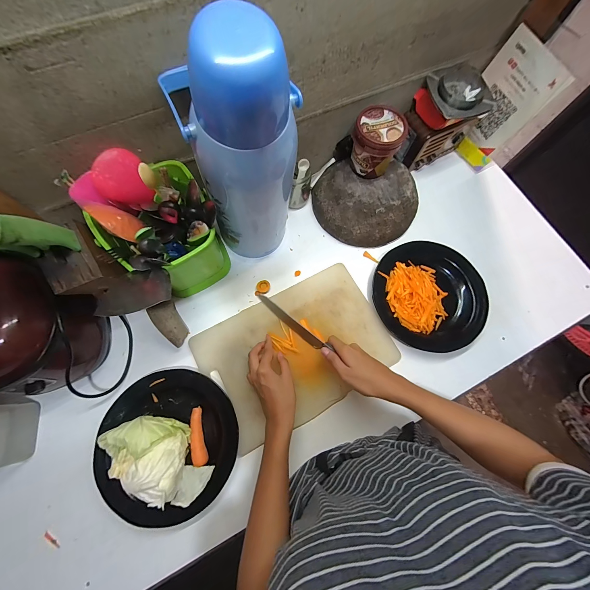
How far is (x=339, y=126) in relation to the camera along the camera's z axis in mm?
539

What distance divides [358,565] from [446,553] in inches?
2.52

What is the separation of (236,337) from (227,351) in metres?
0.032

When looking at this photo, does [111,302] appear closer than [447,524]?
No

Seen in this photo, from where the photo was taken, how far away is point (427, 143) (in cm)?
57.5

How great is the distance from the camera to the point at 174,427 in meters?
0.420

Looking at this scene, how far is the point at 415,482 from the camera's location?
0.798 feet

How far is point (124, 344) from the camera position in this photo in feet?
1.661

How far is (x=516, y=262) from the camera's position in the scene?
1.945ft

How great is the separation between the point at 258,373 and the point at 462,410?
30.8 cm

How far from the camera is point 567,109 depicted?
46.61 inches

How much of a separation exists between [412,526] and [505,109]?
31.36 inches

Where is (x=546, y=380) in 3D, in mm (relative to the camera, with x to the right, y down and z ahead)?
(1305, 445, 1360)

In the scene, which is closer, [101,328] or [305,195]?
[101,328]

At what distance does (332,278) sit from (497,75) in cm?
57.3

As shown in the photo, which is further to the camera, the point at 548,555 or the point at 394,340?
the point at 394,340

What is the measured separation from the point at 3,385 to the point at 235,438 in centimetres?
32.1

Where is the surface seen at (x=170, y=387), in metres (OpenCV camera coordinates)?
(-0.226, 0.167, 0.475)

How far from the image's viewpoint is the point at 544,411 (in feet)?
4.380

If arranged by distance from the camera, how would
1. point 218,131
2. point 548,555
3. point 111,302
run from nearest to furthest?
1. point 548,555
2. point 218,131
3. point 111,302

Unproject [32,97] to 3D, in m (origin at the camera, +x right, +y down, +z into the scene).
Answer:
(-0.279, -0.210, 0.279)

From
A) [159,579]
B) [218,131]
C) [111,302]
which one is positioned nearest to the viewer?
[218,131]

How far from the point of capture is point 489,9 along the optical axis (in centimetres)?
47.4
